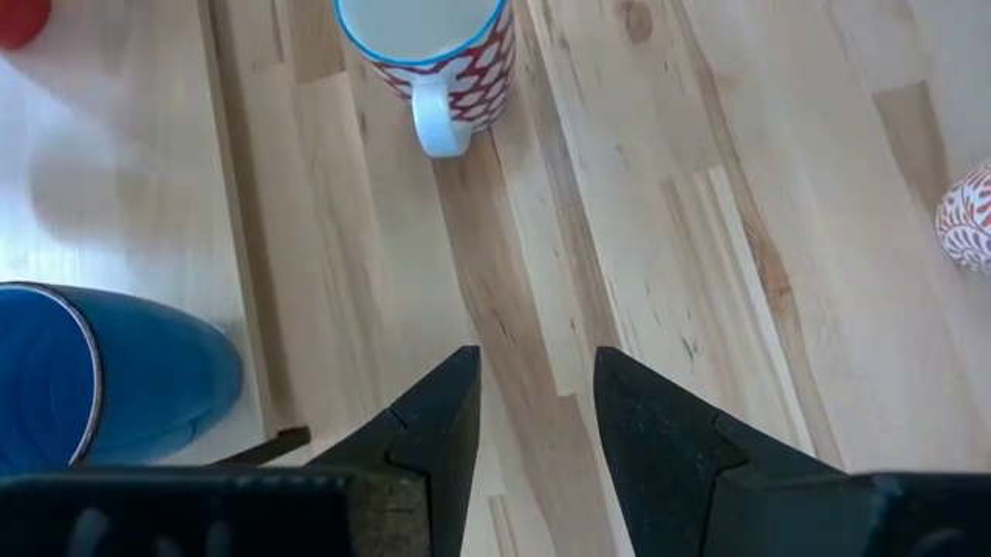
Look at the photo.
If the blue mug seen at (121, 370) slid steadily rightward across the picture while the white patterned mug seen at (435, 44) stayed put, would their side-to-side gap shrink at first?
Yes
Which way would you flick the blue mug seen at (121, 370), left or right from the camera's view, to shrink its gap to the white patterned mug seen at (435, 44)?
Right
